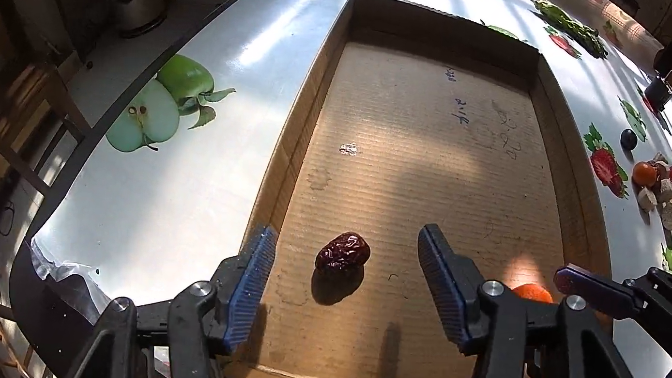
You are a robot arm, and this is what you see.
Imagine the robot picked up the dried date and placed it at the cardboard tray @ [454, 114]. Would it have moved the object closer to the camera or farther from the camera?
Farther
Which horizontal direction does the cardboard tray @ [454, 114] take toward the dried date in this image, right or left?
Left
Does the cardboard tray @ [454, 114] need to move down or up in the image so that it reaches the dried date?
Down
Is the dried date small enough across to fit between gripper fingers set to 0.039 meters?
Yep
